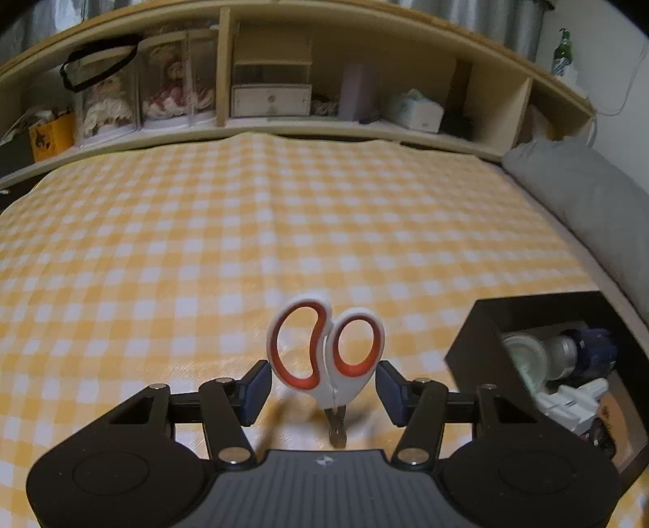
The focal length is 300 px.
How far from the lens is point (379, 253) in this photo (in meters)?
0.32

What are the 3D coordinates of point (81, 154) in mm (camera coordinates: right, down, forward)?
(-493, -289, 415)

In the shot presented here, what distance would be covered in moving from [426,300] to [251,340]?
164mm

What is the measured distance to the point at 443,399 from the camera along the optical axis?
88mm

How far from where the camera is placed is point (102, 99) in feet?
1.35

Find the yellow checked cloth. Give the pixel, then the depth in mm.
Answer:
(202, 243), 288 mm

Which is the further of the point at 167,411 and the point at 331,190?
the point at 331,190

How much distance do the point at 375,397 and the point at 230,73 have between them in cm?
61.4

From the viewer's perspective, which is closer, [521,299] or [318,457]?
[318,457]

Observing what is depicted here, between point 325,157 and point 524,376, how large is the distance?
42.4 centimetres

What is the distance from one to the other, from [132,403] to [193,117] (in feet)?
2.00

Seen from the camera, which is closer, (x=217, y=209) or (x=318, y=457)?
(x=318, y=457)

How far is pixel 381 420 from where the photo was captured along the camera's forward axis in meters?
0.19

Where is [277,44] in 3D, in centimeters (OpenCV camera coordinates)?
(-9.9, -53.5, 47.3)

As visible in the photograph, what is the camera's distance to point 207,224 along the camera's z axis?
1.015 ft

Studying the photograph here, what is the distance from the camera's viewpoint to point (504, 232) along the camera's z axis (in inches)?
15.26

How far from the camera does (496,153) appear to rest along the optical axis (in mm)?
623

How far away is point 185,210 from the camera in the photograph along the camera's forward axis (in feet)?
1.05
